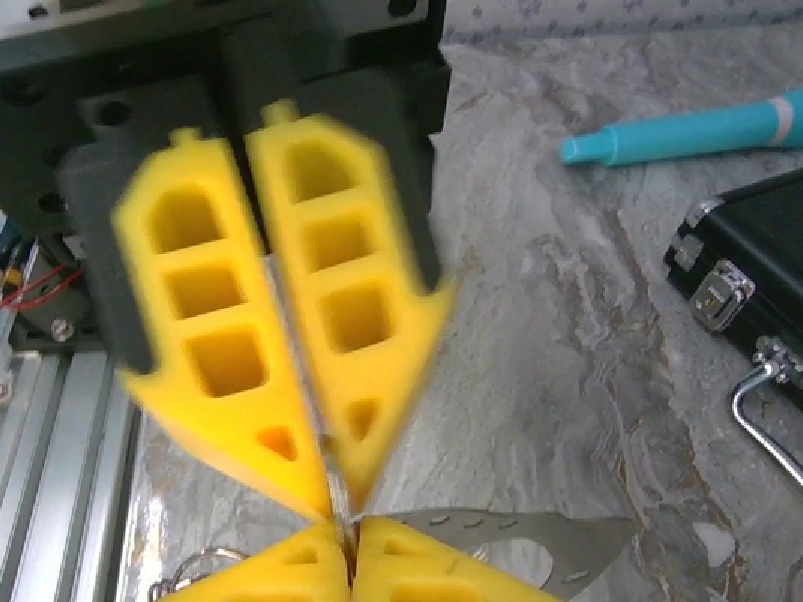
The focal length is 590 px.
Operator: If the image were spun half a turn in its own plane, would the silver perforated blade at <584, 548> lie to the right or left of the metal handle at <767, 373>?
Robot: right
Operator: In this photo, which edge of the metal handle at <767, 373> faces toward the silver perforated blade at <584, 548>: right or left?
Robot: left
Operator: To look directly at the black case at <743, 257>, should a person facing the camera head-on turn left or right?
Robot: left
